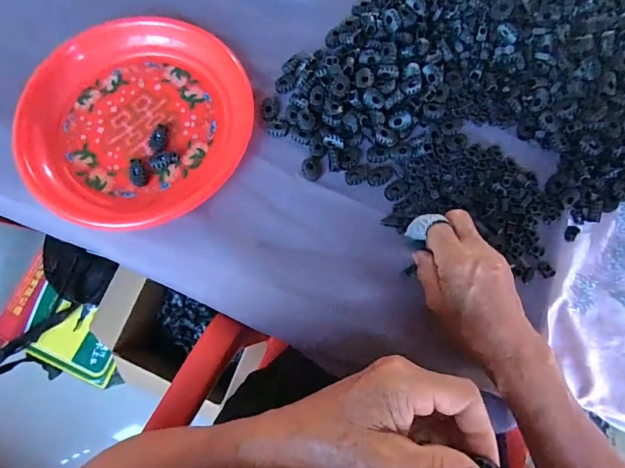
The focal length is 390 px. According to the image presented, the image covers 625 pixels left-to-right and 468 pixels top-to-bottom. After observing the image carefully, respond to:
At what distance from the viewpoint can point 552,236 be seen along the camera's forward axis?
35.8 cm

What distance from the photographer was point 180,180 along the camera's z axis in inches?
15.10

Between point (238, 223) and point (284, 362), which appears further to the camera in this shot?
point (284, 362)

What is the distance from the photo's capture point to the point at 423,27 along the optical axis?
395mm

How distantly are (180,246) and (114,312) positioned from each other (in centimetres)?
52.5

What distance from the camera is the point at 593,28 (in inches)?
14.07

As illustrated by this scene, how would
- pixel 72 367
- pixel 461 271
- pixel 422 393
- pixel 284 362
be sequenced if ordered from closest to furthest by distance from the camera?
pixel 422 393 < pixel 461 271 < pixel 284 362 < pixel 72 367

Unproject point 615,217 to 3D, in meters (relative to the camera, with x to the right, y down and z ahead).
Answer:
(0.286, -0.015, 0.364)

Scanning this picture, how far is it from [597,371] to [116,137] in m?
0.503

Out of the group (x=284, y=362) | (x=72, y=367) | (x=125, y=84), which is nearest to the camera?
(x=125, y=84)

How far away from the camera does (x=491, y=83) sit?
0.383m

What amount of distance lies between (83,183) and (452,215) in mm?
348

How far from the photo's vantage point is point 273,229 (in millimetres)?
365

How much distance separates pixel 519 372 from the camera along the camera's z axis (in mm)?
271

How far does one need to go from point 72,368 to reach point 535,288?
848 millimetres

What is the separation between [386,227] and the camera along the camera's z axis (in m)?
0.364

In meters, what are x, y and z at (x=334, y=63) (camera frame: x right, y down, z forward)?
(0.022, -0.170, 0.384)

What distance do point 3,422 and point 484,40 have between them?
1.364 metres

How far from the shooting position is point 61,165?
1.251ft

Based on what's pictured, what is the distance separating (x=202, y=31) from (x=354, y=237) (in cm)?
26.5

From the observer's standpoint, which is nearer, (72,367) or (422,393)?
(422,393)

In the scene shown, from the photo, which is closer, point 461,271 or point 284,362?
point 461,271

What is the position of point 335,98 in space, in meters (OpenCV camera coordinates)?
(0.023, -0.131, 0.372)
